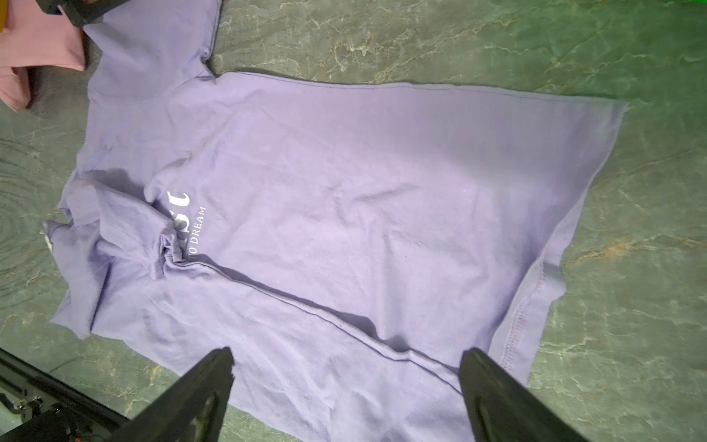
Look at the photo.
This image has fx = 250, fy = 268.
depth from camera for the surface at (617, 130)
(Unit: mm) 196mm
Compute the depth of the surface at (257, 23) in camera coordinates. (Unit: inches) 11.0in
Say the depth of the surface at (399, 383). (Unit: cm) 24.5cm
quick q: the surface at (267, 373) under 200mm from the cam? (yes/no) no
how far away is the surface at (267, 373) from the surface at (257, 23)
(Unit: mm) 372mm
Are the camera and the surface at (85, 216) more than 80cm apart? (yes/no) no
